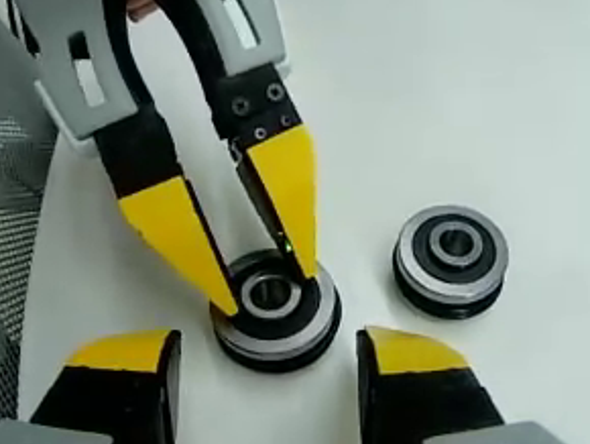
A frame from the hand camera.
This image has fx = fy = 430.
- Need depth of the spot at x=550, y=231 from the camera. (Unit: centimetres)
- Around 16.6 centimetres.
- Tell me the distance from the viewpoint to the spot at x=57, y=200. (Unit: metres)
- Somewhere near 0.200 metres.
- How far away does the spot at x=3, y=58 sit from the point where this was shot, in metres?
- Depth: 0.226 metres.
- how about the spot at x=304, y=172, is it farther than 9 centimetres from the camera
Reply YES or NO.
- YES
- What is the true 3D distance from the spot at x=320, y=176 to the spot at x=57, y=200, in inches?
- Close to 5.3 inches.
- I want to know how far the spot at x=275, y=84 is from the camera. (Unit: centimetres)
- The spot at x=275, y=84 sits about 12.7 centimetres away.
